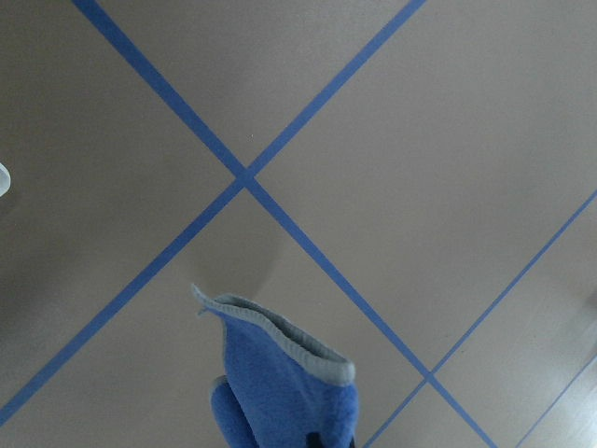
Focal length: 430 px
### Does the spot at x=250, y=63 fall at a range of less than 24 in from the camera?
Yes

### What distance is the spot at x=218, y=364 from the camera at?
It's 38.6 cm away.

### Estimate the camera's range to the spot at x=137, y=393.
That's 35.6 cm.

